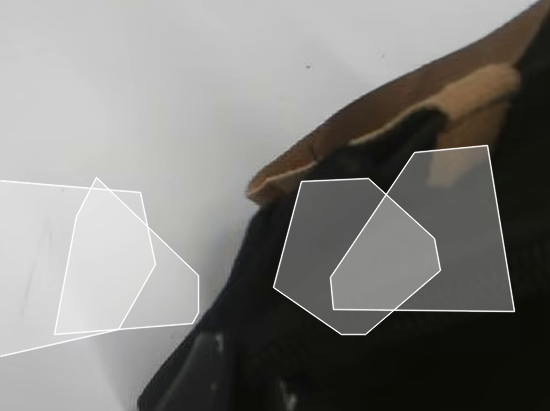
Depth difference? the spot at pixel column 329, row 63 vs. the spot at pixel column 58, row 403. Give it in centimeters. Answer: About 14.4 centimetres
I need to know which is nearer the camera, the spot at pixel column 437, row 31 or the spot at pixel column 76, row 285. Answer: The spot at pixel column 76, row 285
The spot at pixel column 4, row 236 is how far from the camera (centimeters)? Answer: About 27.2 centimetres
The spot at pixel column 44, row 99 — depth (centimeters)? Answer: About 31.9 centimetres
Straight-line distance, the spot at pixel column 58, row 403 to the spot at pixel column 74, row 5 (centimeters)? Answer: About 23.0 centimetres
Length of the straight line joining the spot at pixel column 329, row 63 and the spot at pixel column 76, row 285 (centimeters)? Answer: About 20.3 centimetres
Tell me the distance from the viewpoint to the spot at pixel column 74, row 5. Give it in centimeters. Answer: About 36.2 centimetres
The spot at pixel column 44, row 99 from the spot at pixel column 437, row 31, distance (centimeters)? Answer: About 25.1 centimetres
